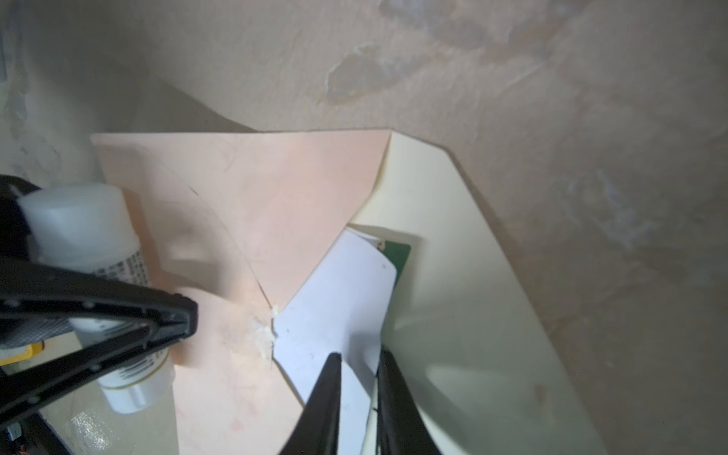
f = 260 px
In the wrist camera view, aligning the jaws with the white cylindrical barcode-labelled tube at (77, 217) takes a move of 9.5 centimeters to the left and 5.1 centimeters up.
